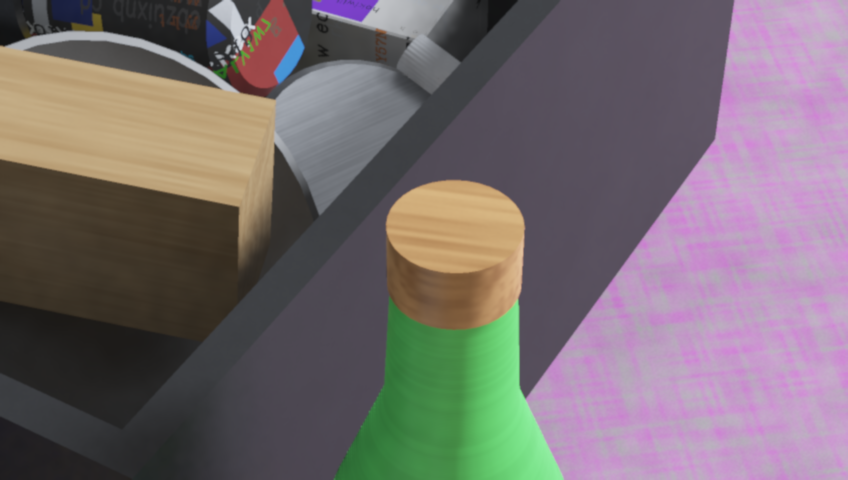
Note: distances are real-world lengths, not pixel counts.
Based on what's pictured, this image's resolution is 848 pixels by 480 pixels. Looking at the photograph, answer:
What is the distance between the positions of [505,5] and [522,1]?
22.0 centimetres

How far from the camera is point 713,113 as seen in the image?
0.788 metres

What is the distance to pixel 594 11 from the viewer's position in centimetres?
61.7

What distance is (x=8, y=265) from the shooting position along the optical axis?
1.911ft

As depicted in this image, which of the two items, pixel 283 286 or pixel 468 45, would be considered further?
pixel 468 45

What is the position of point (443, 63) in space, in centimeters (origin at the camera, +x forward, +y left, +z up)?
(70.1, -0.7, 6.4)

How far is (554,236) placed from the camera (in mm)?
661

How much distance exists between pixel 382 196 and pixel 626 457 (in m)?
0.200

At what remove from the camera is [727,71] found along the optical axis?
0.843m

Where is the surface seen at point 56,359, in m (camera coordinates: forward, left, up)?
(0.615, 0.117, -0.038)

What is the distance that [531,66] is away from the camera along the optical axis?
584 mm

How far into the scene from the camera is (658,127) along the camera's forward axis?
28.57 inches

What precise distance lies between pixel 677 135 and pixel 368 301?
0.827 ft

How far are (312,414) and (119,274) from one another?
0.086m

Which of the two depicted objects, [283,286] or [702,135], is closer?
[283,286]

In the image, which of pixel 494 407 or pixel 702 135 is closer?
pixel 494 407

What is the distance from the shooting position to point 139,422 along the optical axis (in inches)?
18.09
